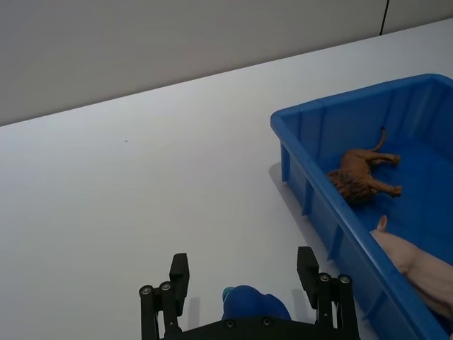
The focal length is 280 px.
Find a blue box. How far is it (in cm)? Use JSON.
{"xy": [316, 130], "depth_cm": 26.4}
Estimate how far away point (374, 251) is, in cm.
14.4
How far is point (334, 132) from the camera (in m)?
0.270
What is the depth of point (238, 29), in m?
0.457
